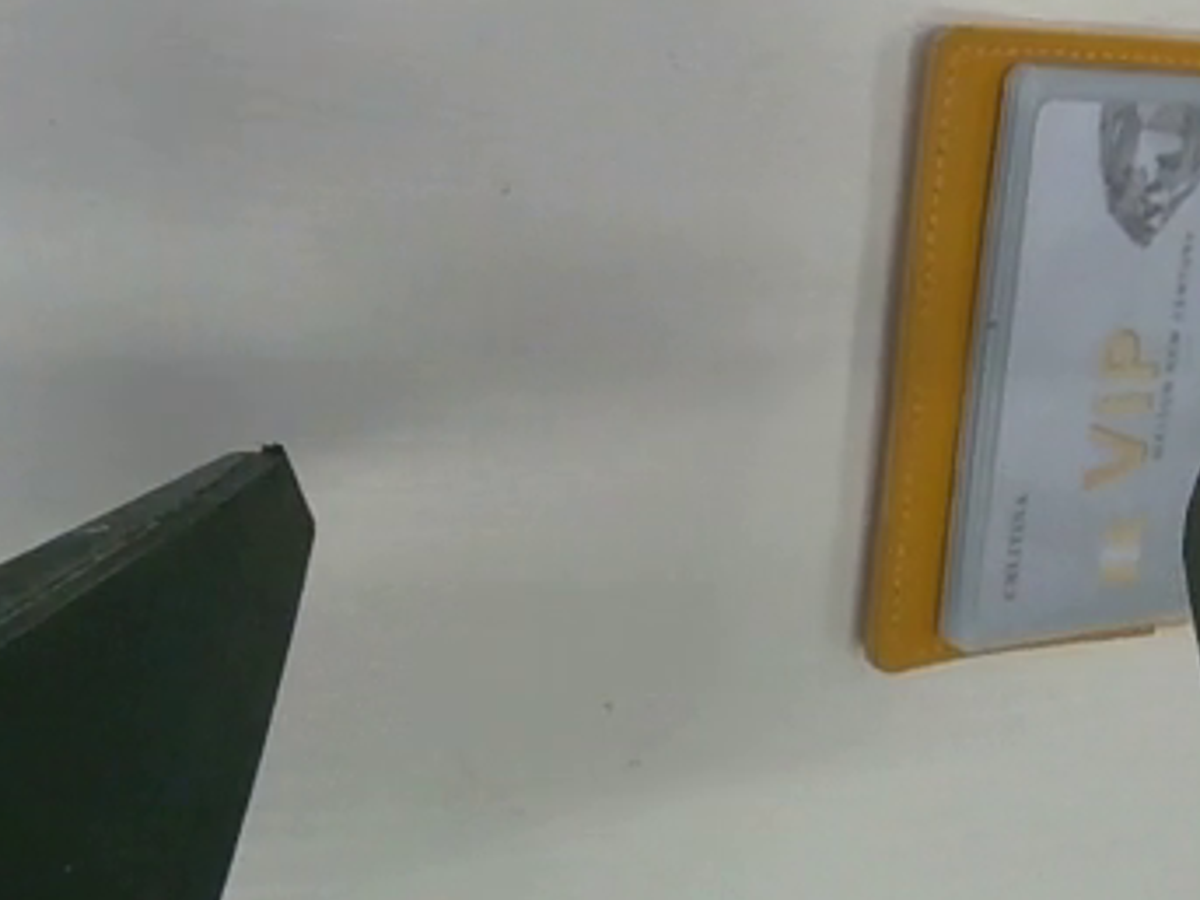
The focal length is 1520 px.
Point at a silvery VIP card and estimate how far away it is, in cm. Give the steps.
Position in the image: (1152, 159)
Endpoints: (1083, 631), (1164, 76)
Span in pixels = sqrt((1164 - 1083)^2 + (631 - 76)^2) = 561 px
True span: about 9.3 cm
Distance = focal length * true span / span in pixels = 1520 * 9.3 / 561 = 25.2 cm
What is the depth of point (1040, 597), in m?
0.251
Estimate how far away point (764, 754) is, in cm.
24.7
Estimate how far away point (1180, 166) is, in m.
0.243
